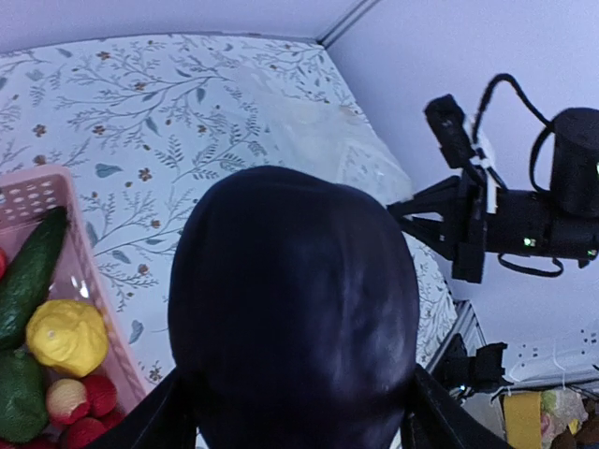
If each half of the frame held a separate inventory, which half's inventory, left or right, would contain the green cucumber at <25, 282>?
left
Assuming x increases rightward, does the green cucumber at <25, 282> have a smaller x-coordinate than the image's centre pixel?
yes
